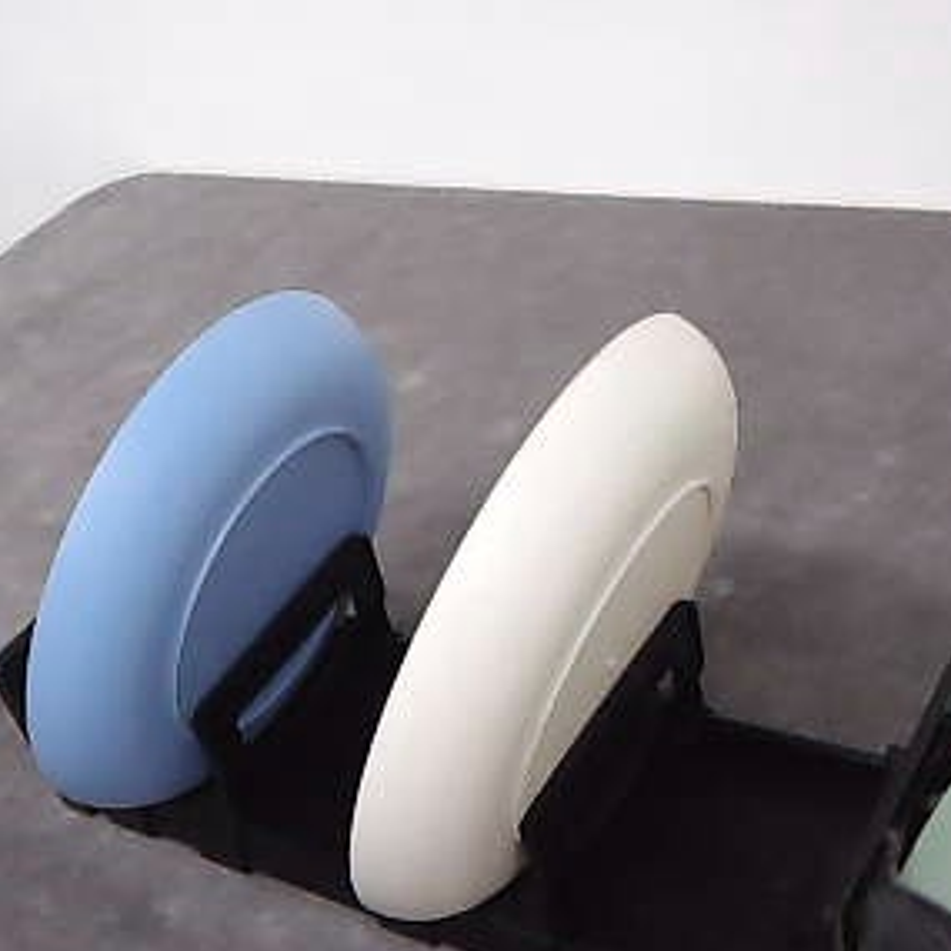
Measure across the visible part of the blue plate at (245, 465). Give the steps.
Physical span ≈ 18.5 cm
Edges: (44, 773), (352, 325)
Span in pixels = √((352 − 44)² + (773 − 325)²) = 544 px
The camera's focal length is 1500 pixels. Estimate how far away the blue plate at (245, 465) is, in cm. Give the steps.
Distance = focal length × physical span / span in pixels = 1500 × 18.5 / 544 = 51.0 cm
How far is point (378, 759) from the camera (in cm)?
38.0
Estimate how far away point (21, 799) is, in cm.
62.7
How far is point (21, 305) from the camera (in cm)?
101.1
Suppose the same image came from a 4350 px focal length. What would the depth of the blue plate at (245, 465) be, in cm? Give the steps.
Distance = focal length × physical span / span in pixels = 4350 × 18.5 / 544 = 147.9 cm
